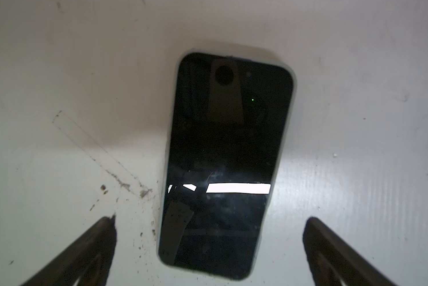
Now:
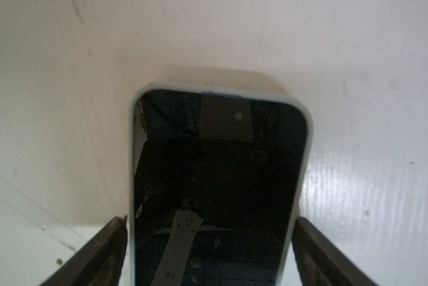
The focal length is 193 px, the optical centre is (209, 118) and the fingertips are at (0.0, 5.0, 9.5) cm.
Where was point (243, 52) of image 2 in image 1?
[254, 33]
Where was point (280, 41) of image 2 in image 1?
[278, 26]
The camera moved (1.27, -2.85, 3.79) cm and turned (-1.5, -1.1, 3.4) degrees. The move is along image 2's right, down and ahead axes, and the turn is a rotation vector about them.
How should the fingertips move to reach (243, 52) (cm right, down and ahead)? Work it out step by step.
Same point in image 1: (254, 33)
Lens distortion: small, but non-square pixels can throw off triangulation
Depth ≈ 8.1 cm
Right of the camera ≈ 1.4 cm
Down from the camera ≈ -2.6 cm
Offset = (right, down, depth) − fingertips = (1.4, -2.6, 8.1) − (0.0, 5.0, 9.5) = (1.4, -7.6, -1.4) cm
Between the fingers? no
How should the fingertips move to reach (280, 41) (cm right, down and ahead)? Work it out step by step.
Same point in image 1: (278, 26)
Lens distortion: small, but non-square pixels can throw off triangulation
Depth ≈ 7.9 cm
Right of the camera ≈ 2.9 cm
Down from the camera ≈ -3.0 cm
Offset = (right, down, depth) − fingertips = (2.9, -3.0, 7.9) − (0.0, 5.0, 9.5) = (2.9, -8.0, -1.6) cm
Between the fingers? no
